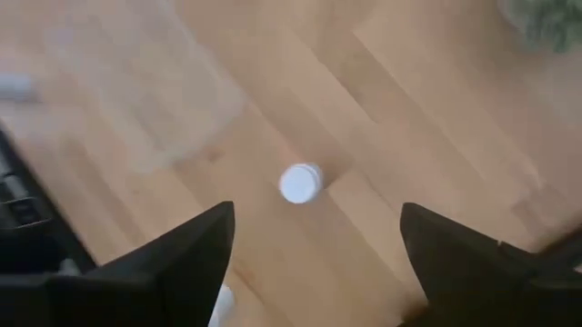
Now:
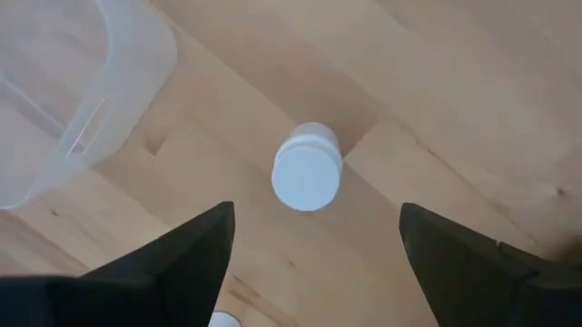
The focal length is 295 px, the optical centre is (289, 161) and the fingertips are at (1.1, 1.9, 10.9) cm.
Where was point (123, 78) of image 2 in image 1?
[206, 114]
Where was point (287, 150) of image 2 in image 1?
[290, 165]
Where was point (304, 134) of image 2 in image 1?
[302, 164]
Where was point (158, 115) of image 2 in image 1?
[221, 140]
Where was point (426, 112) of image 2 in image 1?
[378, 167]
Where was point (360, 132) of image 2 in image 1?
[338, 172]
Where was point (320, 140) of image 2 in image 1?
[311, 169]
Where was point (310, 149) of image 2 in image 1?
[303, 169]
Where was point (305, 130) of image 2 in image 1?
[303, 162]
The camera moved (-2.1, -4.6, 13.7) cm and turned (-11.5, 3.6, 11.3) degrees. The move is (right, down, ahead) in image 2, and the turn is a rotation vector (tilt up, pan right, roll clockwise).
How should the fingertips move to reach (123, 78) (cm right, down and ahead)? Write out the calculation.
Match in image 1: (206, 114)
Lens distortion: small
With the camera's turn undone = (206, 114) rotated by (11.5, -3.6, -11.3) degrees = (167, 70)
Shift in x = 167 − 123 = 44 px
Pixels from centre = 167 − 289 = -122 px
Depth = (focal length × move right − pixels from centre × move ahead) / shift = (295 × (-2.1) − (-122) × 13.7) / 44 = (-619.5 − (-1671.4)) / 44 = 1051.9 / 44 = 23.9 cm
Right of the camera ≈ -13.7 cm
Down from the camera ≈ -6.8 cm
Offset = (right, down, depth) − fingertips = (-13.7, -6.8, 23.9) − (1.1, 1.9, 10.9) = (-14.8, -8.7, 13.0) cm
Between the fingers? no
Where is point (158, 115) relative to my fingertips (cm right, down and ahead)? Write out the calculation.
Match in image 1: (221, 140)
Lens distortion: small
With the camera's turn undone = (221, 140) rotated by (11.5, -3.6, -11.3) degrees = (190, 95)
Shift in x = 190 − 158 = 32 px
Pixels from centre = 190 − 289 = -99 px
Depth = (focal length × move right − pixels from centre × move ahead) / shift = (295 × (-2.1) − (-99) × 13.7) / 32 = (-619.5 − (-1356.3)) / 32 = 736.8 / 32 = 23.0 cm
Right of the camera = (x − centre x) × depth / focal length = (158 − 289) × 23.0 / 295 = -10.2 cm
Down from the camera = (y − centre y) × depth / focal length = (115 − 161) × 23.0 / 295 = -3.6 cm
Offset = (right, down, depth) − fingertips = (-10.2, -3.6, 23.0) − (1.1, 1.9, 10.9) = (-11.3, -5.5, 12.1) cm
Between the fingers? no
